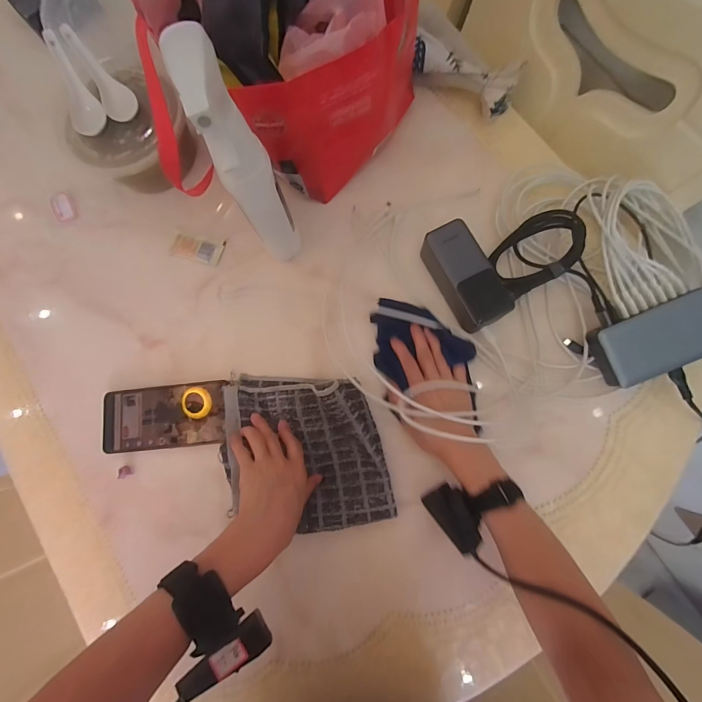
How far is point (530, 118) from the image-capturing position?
1.664 ft

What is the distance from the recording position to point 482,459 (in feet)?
1.223

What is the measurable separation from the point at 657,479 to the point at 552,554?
18.9 cm

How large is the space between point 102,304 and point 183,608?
1.332 ft

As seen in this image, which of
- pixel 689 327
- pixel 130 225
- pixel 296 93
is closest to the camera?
pixel 296 93

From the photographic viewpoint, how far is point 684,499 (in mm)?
844

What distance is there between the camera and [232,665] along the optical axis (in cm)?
27.4

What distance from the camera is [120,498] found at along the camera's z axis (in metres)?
0.436

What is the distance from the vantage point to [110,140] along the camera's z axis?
432 mm

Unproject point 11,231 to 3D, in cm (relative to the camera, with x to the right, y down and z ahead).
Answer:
(-50.4, -17.7, 51.3)

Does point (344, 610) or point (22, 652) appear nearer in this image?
point (344, 610)

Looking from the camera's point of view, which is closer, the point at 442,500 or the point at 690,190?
the point at 442,500

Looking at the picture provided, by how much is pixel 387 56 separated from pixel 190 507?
54.5cm

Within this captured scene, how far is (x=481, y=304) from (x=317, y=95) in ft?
0.910

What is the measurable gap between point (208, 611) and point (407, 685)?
26.6 cm

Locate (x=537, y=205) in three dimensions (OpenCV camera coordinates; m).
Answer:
(0.248, -0.194, 0.461)

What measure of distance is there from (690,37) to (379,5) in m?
0.309

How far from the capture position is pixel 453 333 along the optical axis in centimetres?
43.3

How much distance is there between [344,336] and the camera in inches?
17.58

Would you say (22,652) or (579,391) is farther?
(22,652)

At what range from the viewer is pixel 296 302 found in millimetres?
454

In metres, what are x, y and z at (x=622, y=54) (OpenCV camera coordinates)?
(0.316, -0.345, 0.402)

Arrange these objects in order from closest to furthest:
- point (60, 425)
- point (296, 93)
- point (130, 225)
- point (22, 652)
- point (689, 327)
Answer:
point (296, 93) < point (689, 327) < point (60, 425) < point (130, 225) < point (22, 652)
